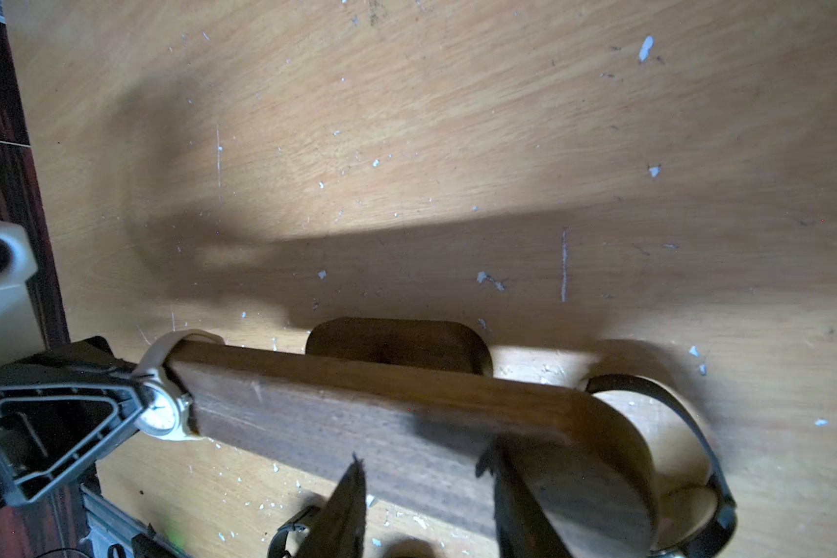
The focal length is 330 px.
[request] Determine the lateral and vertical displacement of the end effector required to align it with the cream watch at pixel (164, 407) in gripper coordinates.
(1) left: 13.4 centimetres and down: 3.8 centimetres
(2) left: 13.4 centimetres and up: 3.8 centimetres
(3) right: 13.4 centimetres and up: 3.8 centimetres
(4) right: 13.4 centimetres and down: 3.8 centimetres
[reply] (1) left: 13.4 centimetres and down: 3.8 centimetres
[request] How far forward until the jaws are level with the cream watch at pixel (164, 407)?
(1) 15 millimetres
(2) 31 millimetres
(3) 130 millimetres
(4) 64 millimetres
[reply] (4) 64 millimetres
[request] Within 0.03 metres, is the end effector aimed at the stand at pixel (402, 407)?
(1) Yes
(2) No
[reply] (1) Yes
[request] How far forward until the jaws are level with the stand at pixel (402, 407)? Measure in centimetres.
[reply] 1.3 centimetres
